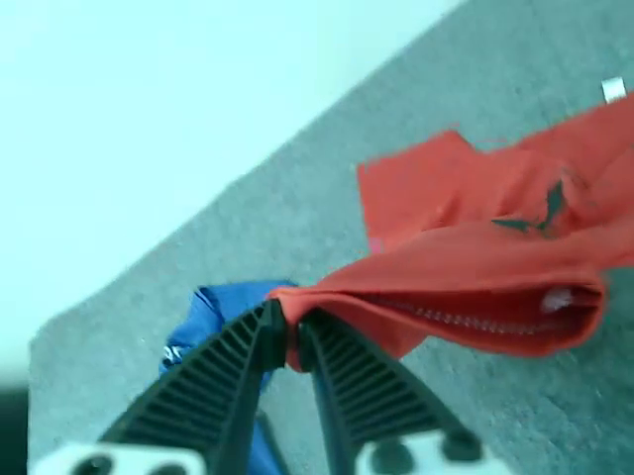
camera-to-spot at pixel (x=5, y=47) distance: 14.8 in.
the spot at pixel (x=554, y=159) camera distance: 13.9 in.
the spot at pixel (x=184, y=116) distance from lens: 18.9 in.
